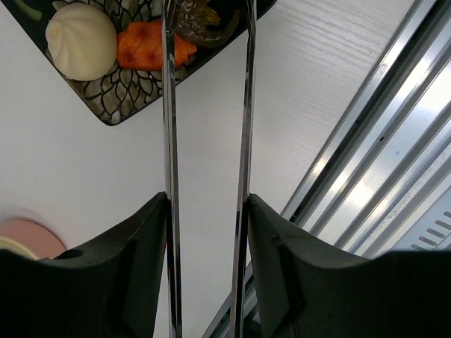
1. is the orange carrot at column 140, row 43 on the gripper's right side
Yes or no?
no
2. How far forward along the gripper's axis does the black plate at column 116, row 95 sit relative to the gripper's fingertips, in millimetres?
134 millimetres
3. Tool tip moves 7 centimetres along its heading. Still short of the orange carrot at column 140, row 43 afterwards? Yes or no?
yes
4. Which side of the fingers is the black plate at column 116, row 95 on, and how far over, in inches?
left 3.4 inches
